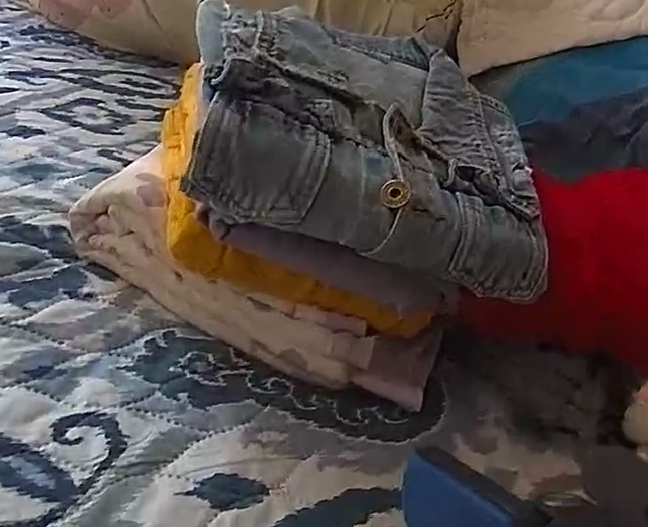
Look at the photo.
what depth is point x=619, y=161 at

74.1 centimeters.

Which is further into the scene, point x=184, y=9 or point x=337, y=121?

Point x=184, y=9.

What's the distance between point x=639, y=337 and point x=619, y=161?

35.8 centimeters.

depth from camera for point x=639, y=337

43.9 centimeters.

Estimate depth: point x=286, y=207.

37.2 centimeters.

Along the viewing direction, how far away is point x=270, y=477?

36.5 centimeters.

